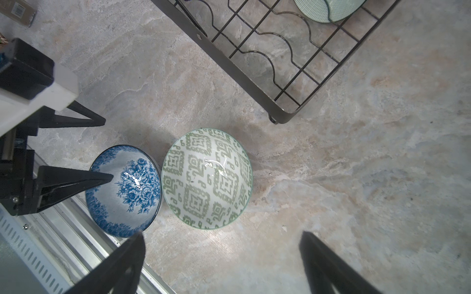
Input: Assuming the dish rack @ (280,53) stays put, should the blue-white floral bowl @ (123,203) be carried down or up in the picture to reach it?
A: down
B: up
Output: B
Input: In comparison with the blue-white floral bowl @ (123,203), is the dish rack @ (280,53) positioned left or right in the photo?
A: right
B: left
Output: A
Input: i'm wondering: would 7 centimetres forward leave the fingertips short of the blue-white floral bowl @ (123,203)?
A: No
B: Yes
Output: B
